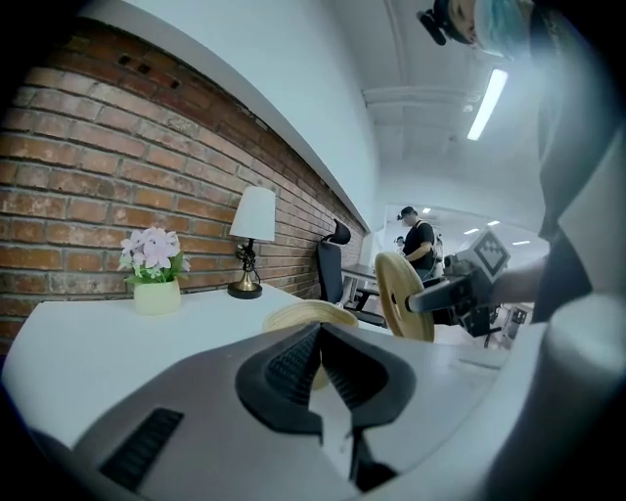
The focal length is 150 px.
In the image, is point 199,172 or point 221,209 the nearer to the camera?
point 199,172

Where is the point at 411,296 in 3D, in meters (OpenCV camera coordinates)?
(0.131, 0.065, 0.175)

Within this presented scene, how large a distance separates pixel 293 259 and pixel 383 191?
275.3 centimetres

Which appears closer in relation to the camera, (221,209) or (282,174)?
(221,209)

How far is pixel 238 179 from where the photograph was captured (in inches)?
19.66

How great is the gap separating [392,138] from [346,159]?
2.084 metres

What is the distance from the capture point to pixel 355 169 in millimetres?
1314

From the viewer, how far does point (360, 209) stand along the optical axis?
1.693 m

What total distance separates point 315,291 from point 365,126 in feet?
6.547

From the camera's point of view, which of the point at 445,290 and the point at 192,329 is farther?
the point at 192,329

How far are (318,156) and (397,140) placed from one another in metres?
2.617

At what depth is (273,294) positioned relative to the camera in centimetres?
57.9

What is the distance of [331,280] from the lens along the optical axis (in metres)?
1.084

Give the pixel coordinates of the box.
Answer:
[294,316]

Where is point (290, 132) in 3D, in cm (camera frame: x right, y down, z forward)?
(-10.3, -50.6, 53.9)

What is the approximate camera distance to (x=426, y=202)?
2.435m

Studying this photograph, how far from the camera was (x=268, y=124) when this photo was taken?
1.628ft

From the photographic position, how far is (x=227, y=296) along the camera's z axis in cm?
46.0
